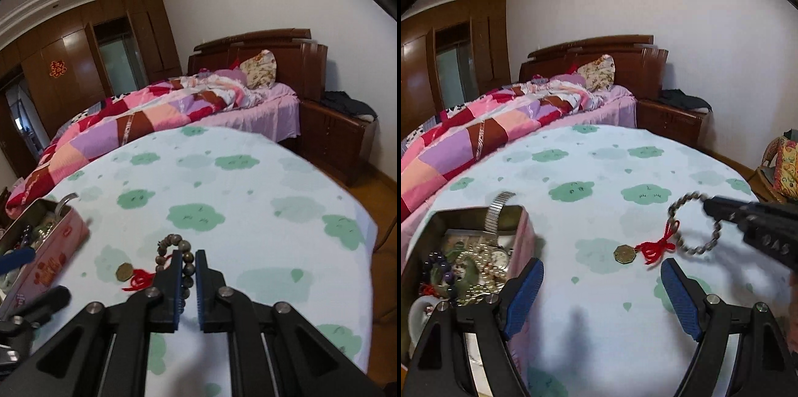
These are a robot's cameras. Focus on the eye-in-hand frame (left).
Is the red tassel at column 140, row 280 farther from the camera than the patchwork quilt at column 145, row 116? No.
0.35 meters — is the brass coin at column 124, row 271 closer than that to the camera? Yes.
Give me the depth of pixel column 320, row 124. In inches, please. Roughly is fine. Approx. 40 inches.
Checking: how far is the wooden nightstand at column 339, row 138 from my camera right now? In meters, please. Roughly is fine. Approx. 0.91 meters.
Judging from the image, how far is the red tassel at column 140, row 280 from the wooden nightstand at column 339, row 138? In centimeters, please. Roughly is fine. Approx. 132 centimeters.
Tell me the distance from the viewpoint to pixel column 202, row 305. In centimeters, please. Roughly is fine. Approx. 7 centimeters.
